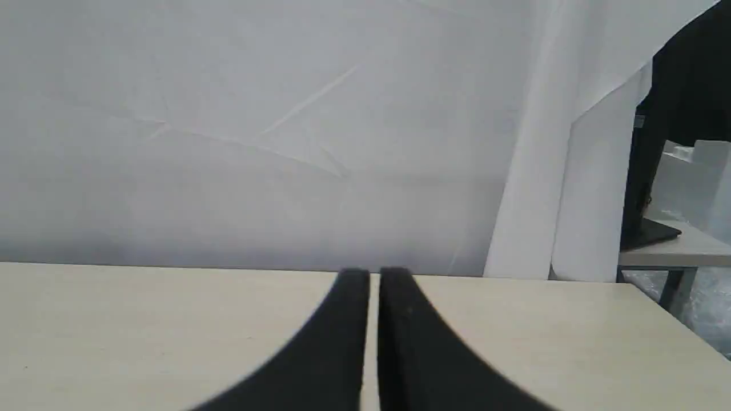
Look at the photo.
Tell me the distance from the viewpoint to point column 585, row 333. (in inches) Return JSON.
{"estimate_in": 24.6}
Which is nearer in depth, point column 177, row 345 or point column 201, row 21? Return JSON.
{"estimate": "point column 177, row 345"}
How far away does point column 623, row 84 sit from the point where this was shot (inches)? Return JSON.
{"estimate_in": 27.1}
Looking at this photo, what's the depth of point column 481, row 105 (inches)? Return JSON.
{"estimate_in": 27.4}
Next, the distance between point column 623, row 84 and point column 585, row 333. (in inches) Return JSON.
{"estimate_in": 13.1}
